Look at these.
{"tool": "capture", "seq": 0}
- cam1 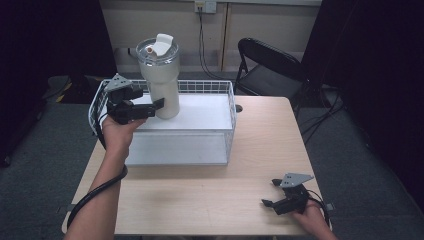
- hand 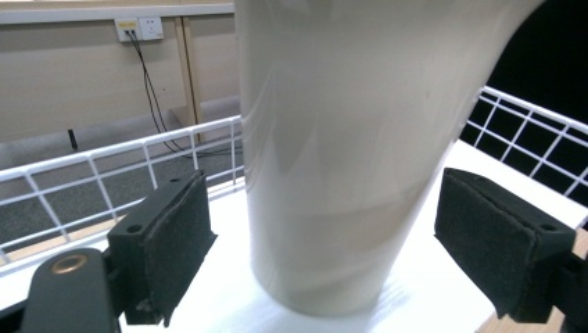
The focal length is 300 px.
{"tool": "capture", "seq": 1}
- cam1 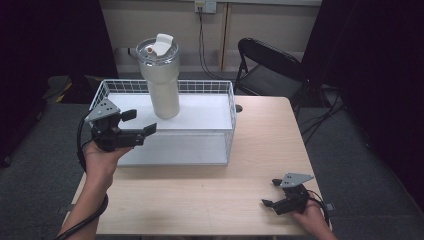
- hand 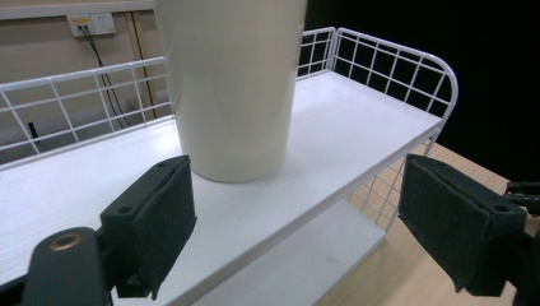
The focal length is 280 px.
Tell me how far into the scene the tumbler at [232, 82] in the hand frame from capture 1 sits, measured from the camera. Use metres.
0.14
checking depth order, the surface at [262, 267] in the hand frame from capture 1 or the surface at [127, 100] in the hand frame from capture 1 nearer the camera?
surface at [262, 267] in the hand frame from capture 1
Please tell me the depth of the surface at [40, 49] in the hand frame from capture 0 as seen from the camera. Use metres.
1.10
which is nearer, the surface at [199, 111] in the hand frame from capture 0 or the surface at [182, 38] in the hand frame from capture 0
surface at [182, 38] in the hand frame from capture 0
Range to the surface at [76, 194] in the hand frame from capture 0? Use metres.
1.31
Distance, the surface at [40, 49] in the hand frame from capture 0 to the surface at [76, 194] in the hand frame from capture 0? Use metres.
0.59
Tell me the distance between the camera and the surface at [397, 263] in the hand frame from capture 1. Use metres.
0.39
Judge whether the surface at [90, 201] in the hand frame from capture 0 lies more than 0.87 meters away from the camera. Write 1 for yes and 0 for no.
1
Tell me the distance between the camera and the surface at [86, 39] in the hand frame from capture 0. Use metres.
1.16
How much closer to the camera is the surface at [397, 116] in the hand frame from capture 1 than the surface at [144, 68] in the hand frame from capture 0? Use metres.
1.08
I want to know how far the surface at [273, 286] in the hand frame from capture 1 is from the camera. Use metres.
0.33
